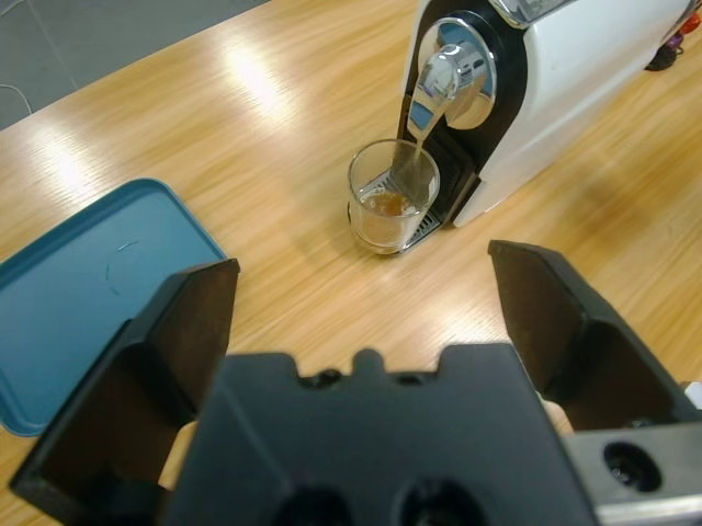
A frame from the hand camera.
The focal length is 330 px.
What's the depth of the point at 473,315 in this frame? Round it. approximately 34 cm
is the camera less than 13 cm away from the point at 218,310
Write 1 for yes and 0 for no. 1
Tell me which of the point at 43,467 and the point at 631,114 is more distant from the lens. the point at 631,114
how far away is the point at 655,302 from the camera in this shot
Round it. approximately 35 cm
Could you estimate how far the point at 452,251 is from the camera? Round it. approximately 36 cm
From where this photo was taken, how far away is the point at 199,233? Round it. approximately 34 cm
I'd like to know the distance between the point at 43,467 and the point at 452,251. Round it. approximately 35 cm
